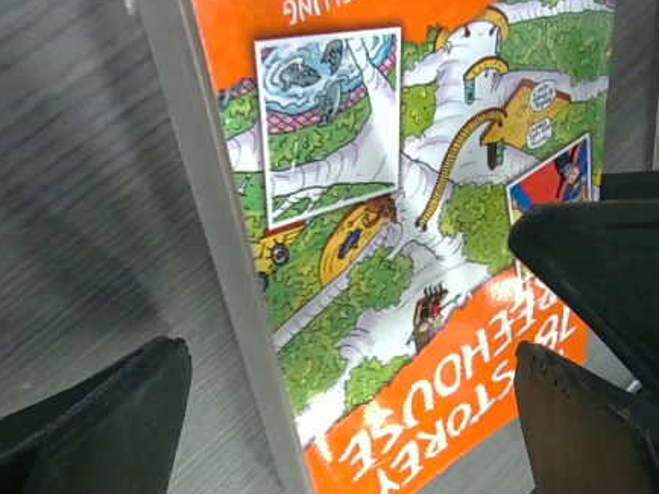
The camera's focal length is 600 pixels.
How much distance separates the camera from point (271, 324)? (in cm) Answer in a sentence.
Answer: The camera is separated from point (271, 324) by 14 cm.
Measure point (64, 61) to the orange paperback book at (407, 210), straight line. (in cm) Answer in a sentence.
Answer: The real-world distance between point (64, 61) and the orange paperback book at (407, 210) is approximately 8 cm.
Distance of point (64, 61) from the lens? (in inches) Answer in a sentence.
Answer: Point (64, 61) appears at a camera distance of 5 in.
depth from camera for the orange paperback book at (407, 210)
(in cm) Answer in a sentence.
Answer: Looking through the camera, the orange paperback book at (407, 210) is about 15 cm away.
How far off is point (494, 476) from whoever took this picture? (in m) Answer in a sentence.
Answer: From the lens, point (494, 476) is about 0.28 m away.
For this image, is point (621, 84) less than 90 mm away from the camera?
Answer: no
